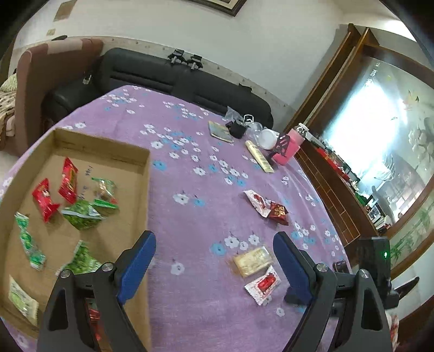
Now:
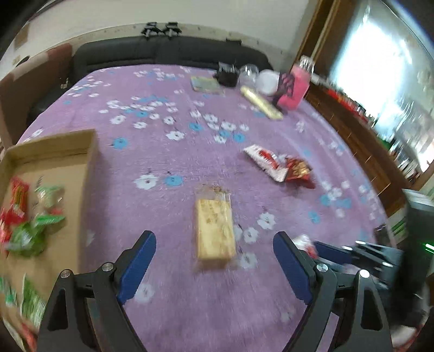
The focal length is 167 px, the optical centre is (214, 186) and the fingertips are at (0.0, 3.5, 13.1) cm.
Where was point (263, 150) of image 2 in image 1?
[256, 194]
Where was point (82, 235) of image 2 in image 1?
[140, 224]
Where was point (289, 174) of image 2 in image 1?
[272, 213]
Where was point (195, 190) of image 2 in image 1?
[213, 212]
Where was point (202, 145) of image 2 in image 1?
[217, 183]
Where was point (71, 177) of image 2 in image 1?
[123, 179]
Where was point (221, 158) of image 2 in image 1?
[229, 195]
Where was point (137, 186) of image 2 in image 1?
[175, 200]
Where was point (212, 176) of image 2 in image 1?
[223, 205]
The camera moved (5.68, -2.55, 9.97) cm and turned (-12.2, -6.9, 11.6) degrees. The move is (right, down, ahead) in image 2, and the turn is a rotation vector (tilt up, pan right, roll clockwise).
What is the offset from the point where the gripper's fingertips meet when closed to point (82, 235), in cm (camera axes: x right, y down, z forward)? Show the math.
Match in image 1: (140, 224)
Lens distortion: too large to triangulate
Depth by eye ≈ 11.2 cm
Right of the camera ≈ -12.1 cm
Down from the camera ≈ 4.5 cm
Offset = (right, down, depth) − fingertips = (-12.1, 4.5, 11.2) − (0.0, 3.5, 13.1) = (-12.1, 1.0, -1.9) cm
Between the fingers? no
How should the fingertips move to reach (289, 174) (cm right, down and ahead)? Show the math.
Match in image 1: (272, 213)
Lens distortion: too large to triangulate
Depth by eye ≈ 23.1 cm
Right of the camera ≈ 11.2 cm
Down from the camera ≈ -1.8 cm
Offset = (right, down, depth) − fingertips = (11.2, -1.8, 23.1) − (0.0, 3.5, 13.1) = (11.2, -5.3, 10.0) cm
Between the fingers? no
